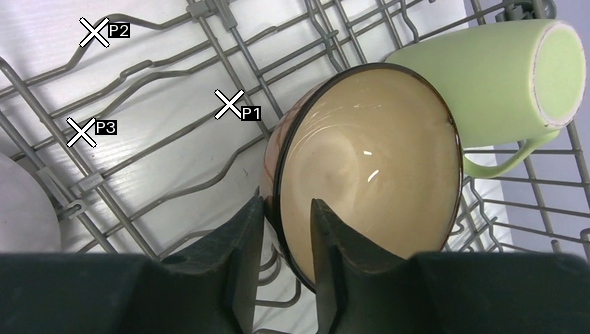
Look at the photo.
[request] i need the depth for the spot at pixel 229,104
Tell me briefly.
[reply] Looks like 0.197 m.
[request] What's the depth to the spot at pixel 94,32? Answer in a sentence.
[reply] The spot at pixel 94,32 sits about 0.163 m away.
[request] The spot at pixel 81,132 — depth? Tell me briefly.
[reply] Close to 0.164 m.
